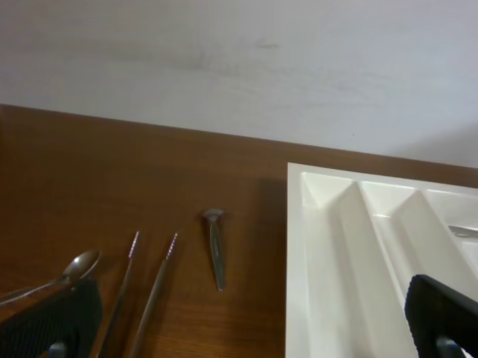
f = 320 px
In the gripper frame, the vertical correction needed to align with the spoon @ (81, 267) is 0.136 m down.
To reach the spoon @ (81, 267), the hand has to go left.
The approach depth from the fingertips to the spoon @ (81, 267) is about 0.165 m.
